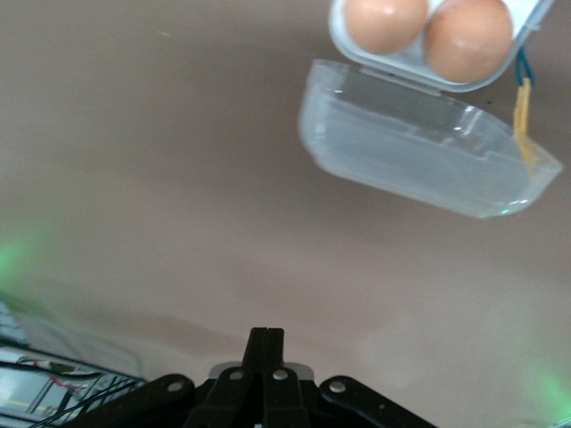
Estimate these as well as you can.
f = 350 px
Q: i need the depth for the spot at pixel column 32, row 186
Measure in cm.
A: 34.1 cm
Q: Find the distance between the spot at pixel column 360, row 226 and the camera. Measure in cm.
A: 31.5 cm
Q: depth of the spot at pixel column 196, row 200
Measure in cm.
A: 32.4 cm
